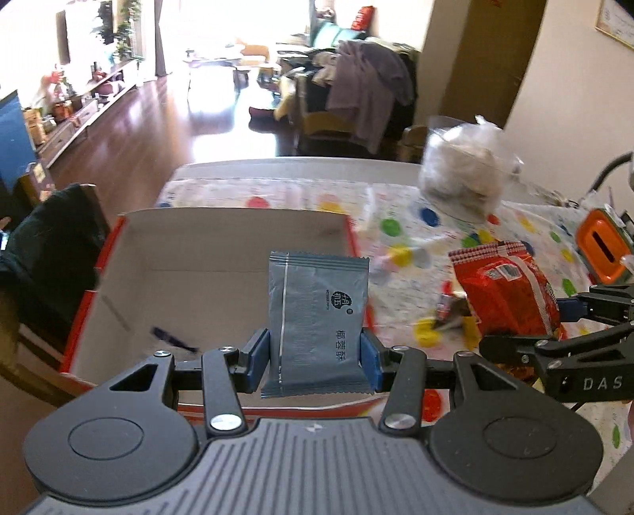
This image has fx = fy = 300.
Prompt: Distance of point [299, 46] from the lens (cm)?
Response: 331.5 cm

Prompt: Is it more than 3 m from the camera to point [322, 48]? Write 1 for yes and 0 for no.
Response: 0

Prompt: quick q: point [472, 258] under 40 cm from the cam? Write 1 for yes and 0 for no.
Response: 1

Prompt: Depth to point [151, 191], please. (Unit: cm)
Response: 168.2 cm

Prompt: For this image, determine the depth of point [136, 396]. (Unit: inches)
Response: 2.4 in

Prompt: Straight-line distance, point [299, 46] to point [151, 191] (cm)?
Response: 315.4 cm

